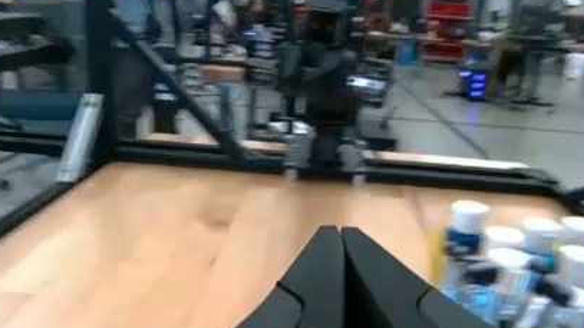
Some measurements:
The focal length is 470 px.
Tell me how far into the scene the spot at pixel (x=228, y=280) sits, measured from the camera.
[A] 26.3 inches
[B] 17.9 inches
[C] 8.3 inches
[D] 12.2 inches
B
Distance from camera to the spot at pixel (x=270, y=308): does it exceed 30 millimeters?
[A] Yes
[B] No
A
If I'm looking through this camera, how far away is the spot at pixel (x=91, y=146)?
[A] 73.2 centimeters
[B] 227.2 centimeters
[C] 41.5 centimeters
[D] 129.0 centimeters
A
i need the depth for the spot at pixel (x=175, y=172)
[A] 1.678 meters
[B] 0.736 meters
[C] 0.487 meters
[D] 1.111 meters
B
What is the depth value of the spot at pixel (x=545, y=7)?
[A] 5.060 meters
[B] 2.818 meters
A
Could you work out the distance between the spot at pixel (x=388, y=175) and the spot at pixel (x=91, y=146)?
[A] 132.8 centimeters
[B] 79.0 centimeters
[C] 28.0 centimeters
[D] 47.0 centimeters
D
